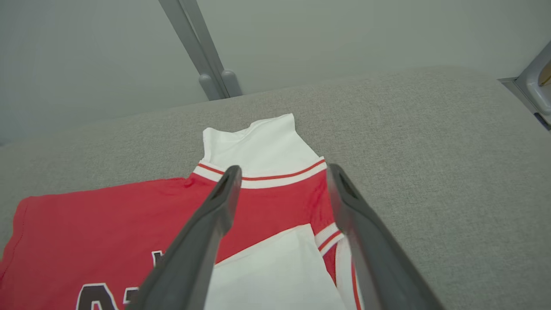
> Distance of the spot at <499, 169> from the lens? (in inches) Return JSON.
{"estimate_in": 9.1}
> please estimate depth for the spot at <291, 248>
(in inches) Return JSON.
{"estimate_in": 7.8}
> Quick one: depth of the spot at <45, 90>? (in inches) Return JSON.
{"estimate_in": 23.8}
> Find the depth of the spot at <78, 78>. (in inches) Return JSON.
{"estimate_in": 22.9}
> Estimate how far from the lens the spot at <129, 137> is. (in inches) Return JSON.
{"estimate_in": 12.7}
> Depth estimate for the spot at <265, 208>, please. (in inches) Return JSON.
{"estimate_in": 8.9}
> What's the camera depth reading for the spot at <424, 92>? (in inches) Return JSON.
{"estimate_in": 12.2}
